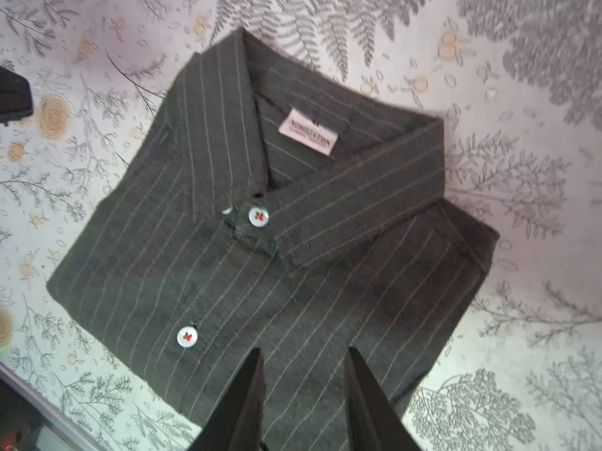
Compute the depth of the white label seen at column 308, row 132 in camera coordinates. Use cm. Digits only.
Answer: 15
the depth at the surface at column 150, row 102 in cm? Digits only.
Answer: 21
Compute the depth of the surface at column 264, row 158 in camera coordinates. Use cm. Digits only.
Answer: 15
